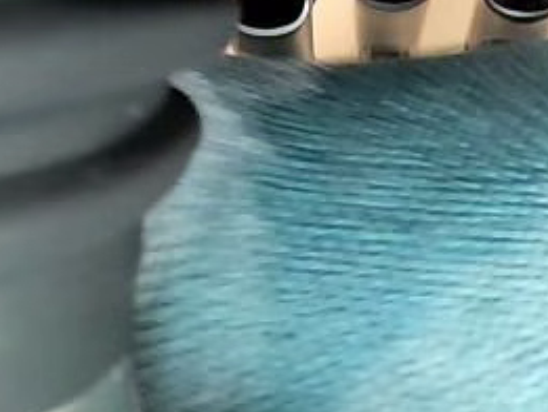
sensor-to-point column 217, row 62 distance: 4.0 inches
point column 290, row 244 distance to camera: 3.9 inches
further back: point column 530, row 320 or point column 1, row 326: Point column 530, row 320
point-to-point distance point column 1, row 326–point column 456, row 360: 2.5 inches
more remote of point column 523, row 26 and point column 456, row 360: Point column 523, row 26
depth to point column 360, row 253: 3.8 inches
point column 523, row 26 distance from point column 290, row 244: 3.0 inches
